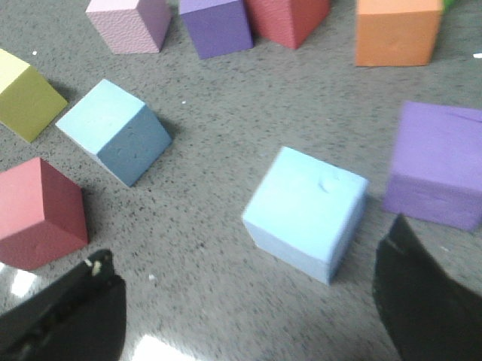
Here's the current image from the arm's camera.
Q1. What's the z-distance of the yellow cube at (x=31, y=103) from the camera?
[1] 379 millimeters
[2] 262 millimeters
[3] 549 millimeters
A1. 1

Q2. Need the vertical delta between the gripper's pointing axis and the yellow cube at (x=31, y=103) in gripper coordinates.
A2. Up: 3 millimeters.

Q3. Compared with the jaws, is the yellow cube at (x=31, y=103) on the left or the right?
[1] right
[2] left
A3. 2

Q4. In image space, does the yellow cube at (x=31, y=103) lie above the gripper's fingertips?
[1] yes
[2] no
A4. 1

